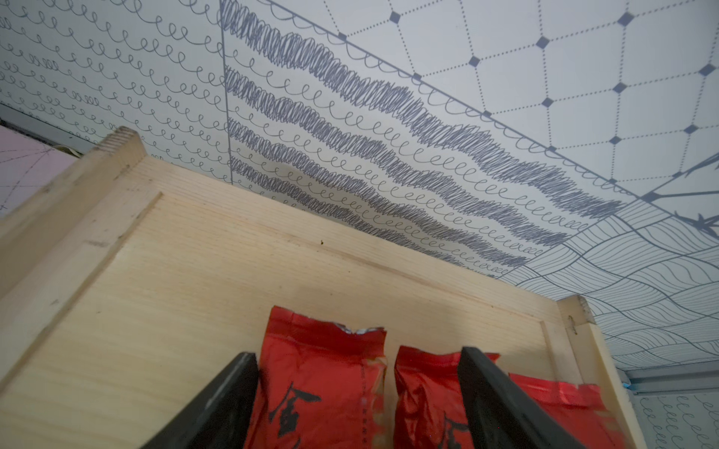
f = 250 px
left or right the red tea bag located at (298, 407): Left.
